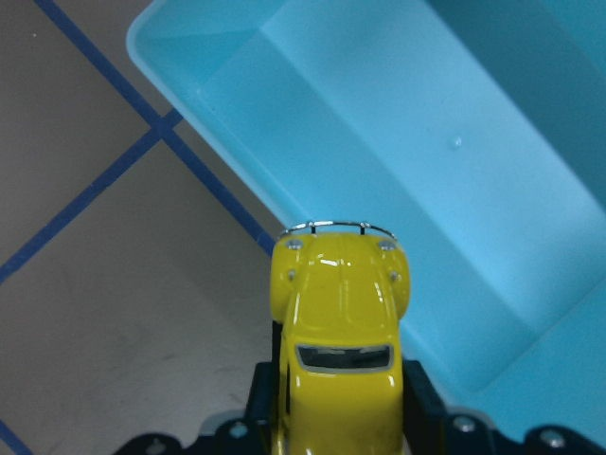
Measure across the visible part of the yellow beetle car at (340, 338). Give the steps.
Real size ≈ 3.7 cm
Opposite edges: (281, 338), (399, 338)
Size in pixels = 399 - 281 = 118 px
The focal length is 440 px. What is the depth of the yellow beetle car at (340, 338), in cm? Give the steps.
Depth = focal length · real size / size in pixels = 440 · 3.7 / 118 = 13.8 cm
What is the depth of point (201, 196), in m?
0.31
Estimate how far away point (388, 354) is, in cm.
13.5
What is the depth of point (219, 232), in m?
0.31
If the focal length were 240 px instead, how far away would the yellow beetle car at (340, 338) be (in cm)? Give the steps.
Depth = focal length · real size / size in pixels = 240 · 3.7 / 118 = 7.5 cm
